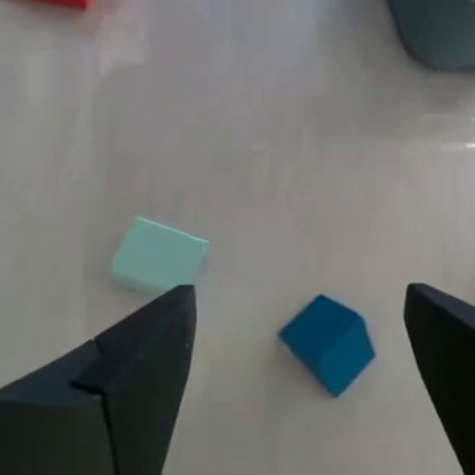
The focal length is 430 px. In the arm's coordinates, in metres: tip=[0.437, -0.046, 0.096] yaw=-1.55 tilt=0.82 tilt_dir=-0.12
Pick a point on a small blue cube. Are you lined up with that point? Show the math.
Small blue cube: pixel (326, 345)
Spot straight below the gripper: (262, 368)
Error right in the image ≈ 0.027 m
Error up in the image ≈ 0.008 m
Image right, in the arm's axes = (cos(yaw), sin(yaw)) = (cos(-1.55), sin(-1.55)) = (0.021, -1.000)
Image up, in the arm's axes = (-sin(yaw), cos(yaw)) = (1.000, 0.021)
Move = error right · image right + error up · image up = 0.027 · (0.021, -1.000) + 0.008 · (1.000, 0.021) = (0.009, -0.027) m
Goal = tip + move = (0.437, -0.046) + (0.009, -0.027) = (0.446, -0.073) m
Length of the move = √(0.009² + (-0.027)²) = 0.028 m
Lined up (within 0.02 m)? 0.028 ≥ 0.02, so no
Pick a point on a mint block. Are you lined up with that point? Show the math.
Mint block: pixel (157, 255)
Spot straight below the gripper: (262, 368)
Error right in the image ≈ -0.051 m
Error up in the image ≈ 0.046 m
Image right, in the arm's axes = (cos(yaw), sin(yaw)) = (cos(-1.55), sin(-1.55)) = (0.021, -1.000)
Image up, in the arm's axes = (-sin(yaw), cos(yaw)) = (1.000, 0.021)
Move = error right · image right + error up · image up = -0.051 · (0.021, -1.000) + 0.046 · (1.000, 0.021) = (0.045, 0.052) m
Goal = tip + move = (0.437, -0.046) + (0.045, 0.052) = (0.482, 0.006) m
Length of the move = √(0.045² + 0.052²) = 0.069 m
Lined up (within 0.02 m)? 0.069 ≥ 0.02, so no
